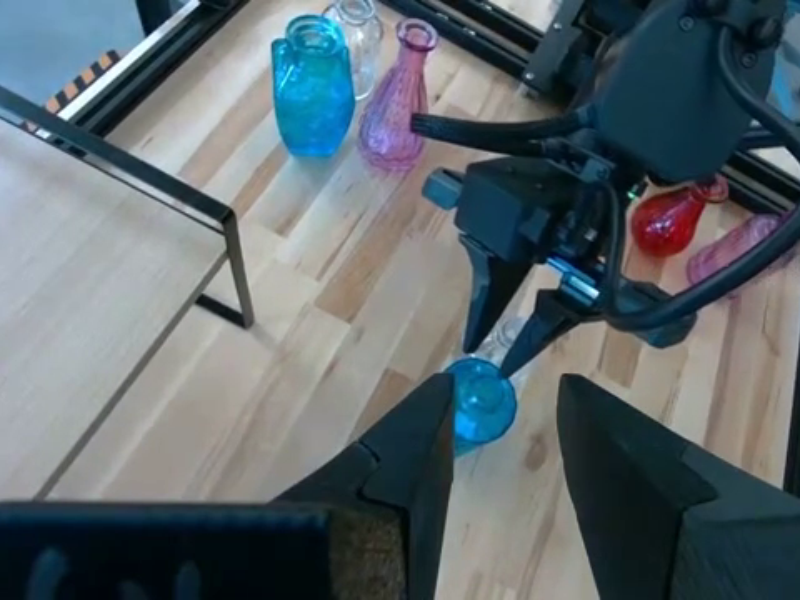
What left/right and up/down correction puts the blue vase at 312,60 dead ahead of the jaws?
Move 5.4 in left and 3.7 in up.
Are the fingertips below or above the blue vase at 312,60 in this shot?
In the shot, the fingertips are below the blue vase at 312,60.
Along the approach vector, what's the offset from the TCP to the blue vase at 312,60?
Looks like 15.2 in.
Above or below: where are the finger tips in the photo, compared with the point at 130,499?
In the photo, the finger tips are above the point at 130,499.
